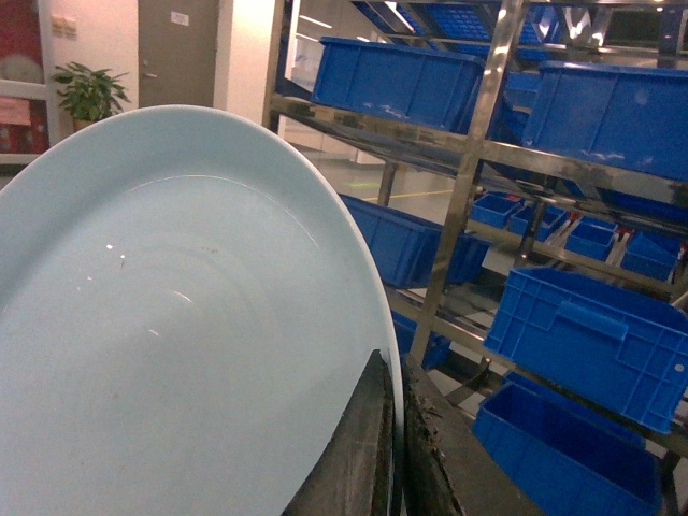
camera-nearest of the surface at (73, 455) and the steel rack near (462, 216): surface at (73, 455)
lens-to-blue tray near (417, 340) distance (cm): 109.4
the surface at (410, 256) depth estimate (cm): 115.4
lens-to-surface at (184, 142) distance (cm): 13.3
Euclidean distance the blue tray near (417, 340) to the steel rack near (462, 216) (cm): 33.5
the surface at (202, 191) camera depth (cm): 13.9
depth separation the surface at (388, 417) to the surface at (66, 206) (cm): 7.0
